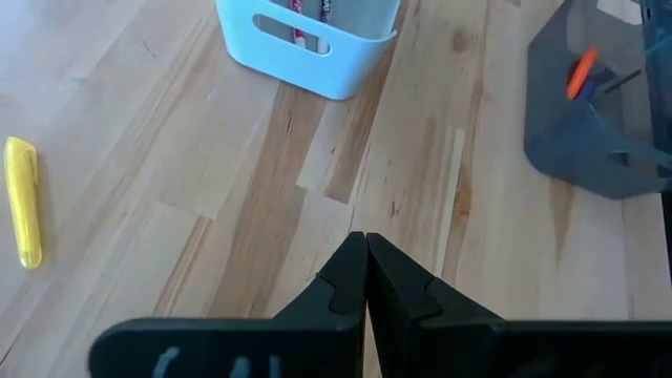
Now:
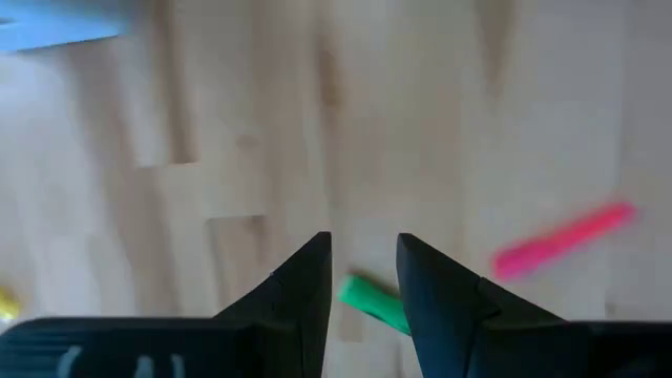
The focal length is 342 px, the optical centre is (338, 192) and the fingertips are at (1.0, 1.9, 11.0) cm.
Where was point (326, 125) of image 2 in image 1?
[456, 225]
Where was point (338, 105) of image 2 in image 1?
[468, 215]
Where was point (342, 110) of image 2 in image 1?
[469, 219]
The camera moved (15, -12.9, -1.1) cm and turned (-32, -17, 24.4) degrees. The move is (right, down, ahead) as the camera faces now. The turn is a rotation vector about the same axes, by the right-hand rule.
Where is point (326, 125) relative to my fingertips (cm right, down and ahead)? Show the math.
Match in image 1: (456, 225)
Lens distortion: small
Without the rotation = (456, 225) rotated by (32, 17, -24.4) degrees = (576, -92)
Shift in x = 576 − 326 = 250 px
Pixels from centre = 576 − 338 = 238 px
Depth = (focal length × move right − pixels from centre × move ahead) / shift = (342 × 15 − 238 × (-1.1)) / 250 = (5130 − (-261.8)) / 250 = 5391.8 / 250 = 21.6 cm
Right of the camera = (x − centre x) × depth / focal length = (326 − 338) × 21.6 / 342 = -0.8 cm
Down from the camera = (y − centre y) × depth / focal length = (125 − 192) × 21.6 / 342 = -4.2 cm
From the fingertips = (right, down, depth) − fingertips = (-0.8, -4.2, 21.6) − (1.0, 1.9, 11.0) = (-1.8, -6.1, 10.6) cm
Between the fingers? no
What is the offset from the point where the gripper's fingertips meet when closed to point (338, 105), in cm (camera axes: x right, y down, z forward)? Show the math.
Match in image 1: (468, 215)
Lens distortion: small
Without the rotation = (468, 215) rotated by (32, 17, -24.4) degrees = (593, -119)
Shift in x = 593 − 338 = 255 px
Pixels from centre = 593 − 338 = 255 px
Depth = (focal length × move right − pixels from centre × move ahead) / shift = (342 × 15 − 255 × (-1.1)) / 255 = (5130 − (-280.5)) / 255 = 5410.5 / 255 = 21.2 cm
Right of the camera = (x − centre x) × depth / focal length = (338 − 338) × 21.2 / 342 = 0.0 cm
Down from the camera = (y − centre y) × depth / focal length = (105 − 192) × 21.2 / 342 = -5.4 cm
From the fingertips = (right, down, depth) − fingertips = (0.0, -5.4, 21.2) − (1.0, 1.9, 11.0) = (-1.0, -7.3, 10.2) cm
Between the fingers? no
